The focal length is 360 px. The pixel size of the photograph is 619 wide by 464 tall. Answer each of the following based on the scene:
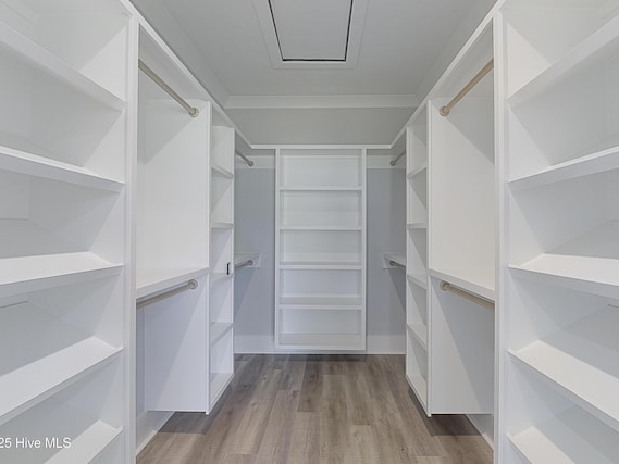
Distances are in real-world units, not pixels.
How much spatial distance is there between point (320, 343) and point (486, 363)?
1.37 meters

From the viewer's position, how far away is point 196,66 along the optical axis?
2.52 metres

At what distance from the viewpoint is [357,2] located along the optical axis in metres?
1.95

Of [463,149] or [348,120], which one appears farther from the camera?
[348,120]

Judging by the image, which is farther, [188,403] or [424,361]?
[424,361]

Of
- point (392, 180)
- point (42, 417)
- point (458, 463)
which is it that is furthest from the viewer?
point (392, 180)

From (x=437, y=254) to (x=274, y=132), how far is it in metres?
2.00

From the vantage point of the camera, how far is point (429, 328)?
6.07 ft

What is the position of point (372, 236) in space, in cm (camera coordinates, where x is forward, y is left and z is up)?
(323, -57, -4)

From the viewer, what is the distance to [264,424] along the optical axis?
206cm

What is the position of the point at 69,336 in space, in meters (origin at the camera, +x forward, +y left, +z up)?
(1.09, 0.71, -0.31)

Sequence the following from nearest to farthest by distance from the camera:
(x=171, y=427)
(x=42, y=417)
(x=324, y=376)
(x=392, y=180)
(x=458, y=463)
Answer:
(x=42, y=417) < (x=458, y=463) < (x=171, y=427) < (x=324, y=376) < (x=392, y=180)

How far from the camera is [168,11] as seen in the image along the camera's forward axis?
2040mm

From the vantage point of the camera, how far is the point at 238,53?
8.33 feet

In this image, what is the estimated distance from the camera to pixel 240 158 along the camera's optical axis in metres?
2.99

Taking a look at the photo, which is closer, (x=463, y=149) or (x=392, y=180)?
(x=463, y=149)

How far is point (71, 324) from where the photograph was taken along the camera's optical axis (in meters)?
1.12

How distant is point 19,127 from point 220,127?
4.25 ft

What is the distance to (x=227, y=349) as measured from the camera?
92.6 inches

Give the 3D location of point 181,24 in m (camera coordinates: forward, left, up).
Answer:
(2.18, 0.76, 1.24)

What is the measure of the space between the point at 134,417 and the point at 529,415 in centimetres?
122

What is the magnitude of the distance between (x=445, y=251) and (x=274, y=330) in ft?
5.76

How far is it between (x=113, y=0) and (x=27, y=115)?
16.9 inches
